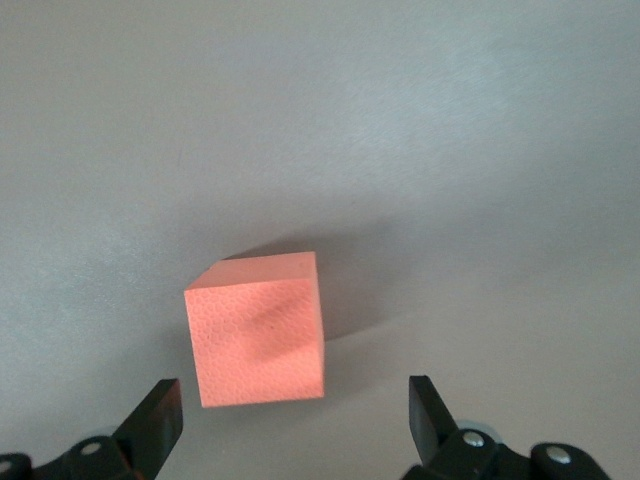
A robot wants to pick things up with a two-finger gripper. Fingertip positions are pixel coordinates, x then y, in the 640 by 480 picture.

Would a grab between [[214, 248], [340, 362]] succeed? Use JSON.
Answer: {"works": true}

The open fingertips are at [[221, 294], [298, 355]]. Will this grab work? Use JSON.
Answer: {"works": false, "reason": "too_narrow"}

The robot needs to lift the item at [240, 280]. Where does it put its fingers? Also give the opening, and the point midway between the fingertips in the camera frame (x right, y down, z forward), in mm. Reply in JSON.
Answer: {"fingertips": [[185, 310], [347, 333]], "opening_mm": 87, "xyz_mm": [-30, 43, 205]}

